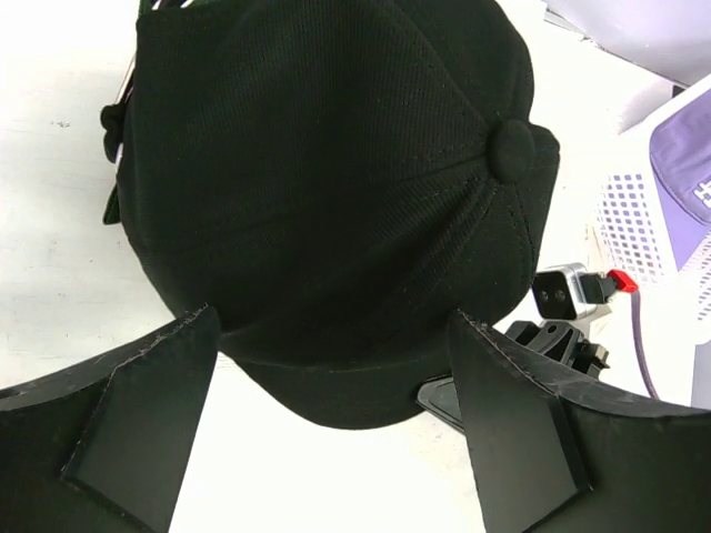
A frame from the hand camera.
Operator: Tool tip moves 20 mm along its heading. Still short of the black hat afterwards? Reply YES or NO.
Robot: YES
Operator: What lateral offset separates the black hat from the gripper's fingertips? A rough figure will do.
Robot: right by 2 mm
